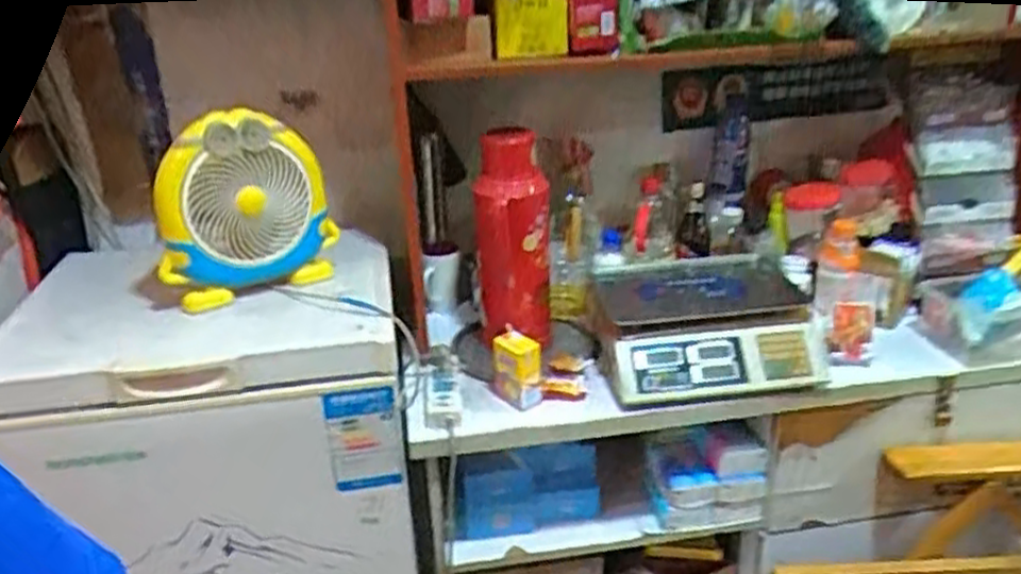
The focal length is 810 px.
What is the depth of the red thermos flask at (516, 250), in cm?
141.5
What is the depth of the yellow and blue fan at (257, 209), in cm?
120.4
